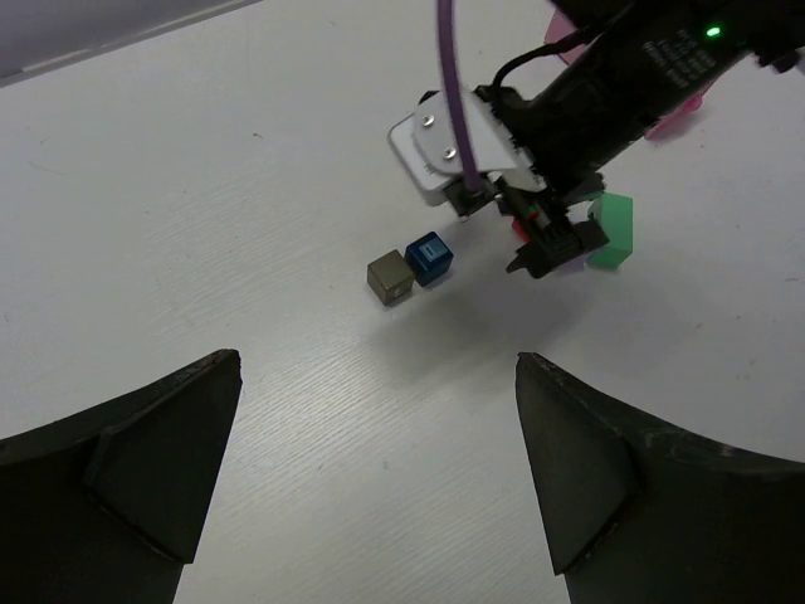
Prompt: Should a gripper that must stay clear of the green block at (610,210) avoid moving right from the dark blue cube at (429,257), as seen by the camera?
Response: Yes

Prompt: If a crop box centered on the grey block at (390,276) were slid until it was centered on the green block at (610,210), would it slide right or left?
Response: Right

